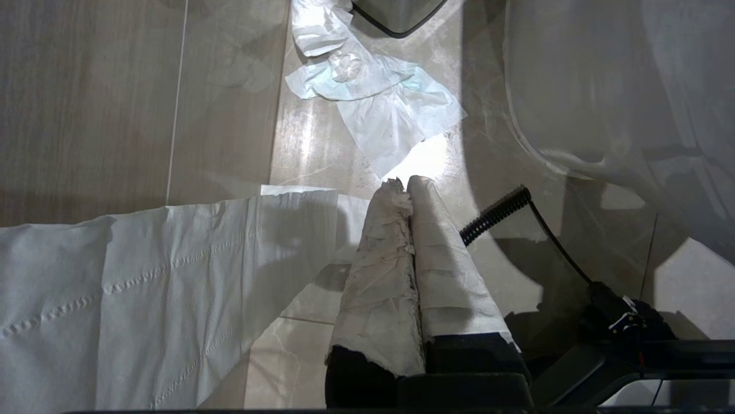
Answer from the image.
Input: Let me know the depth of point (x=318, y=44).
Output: 21.4 inches
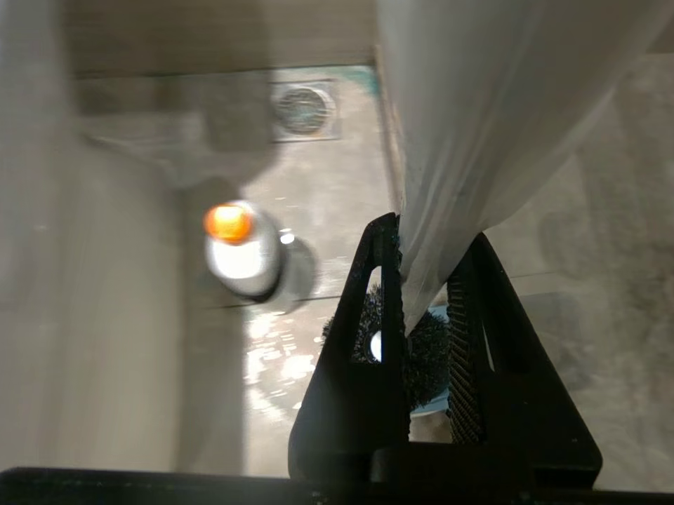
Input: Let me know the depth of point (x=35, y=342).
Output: 10.3 inches
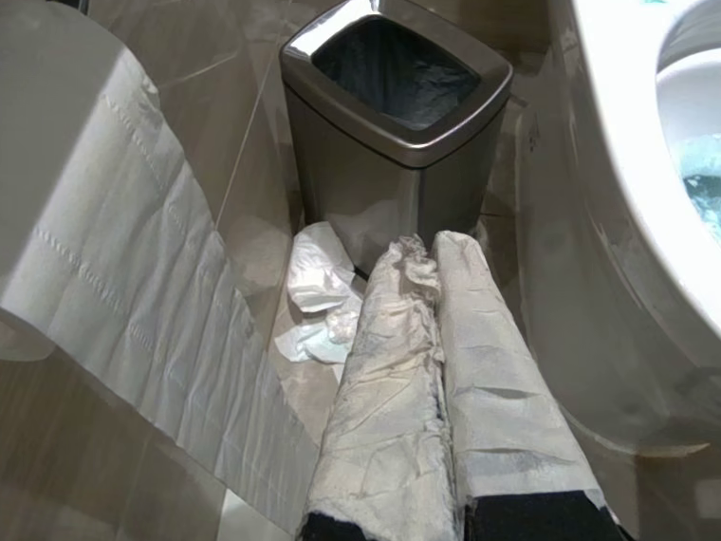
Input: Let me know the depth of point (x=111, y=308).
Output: 7.9 inches
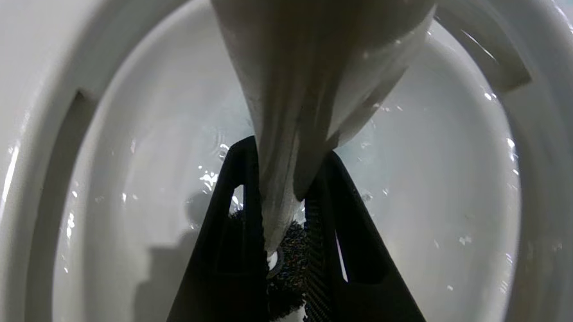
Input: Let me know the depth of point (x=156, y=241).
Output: 11.8 inches
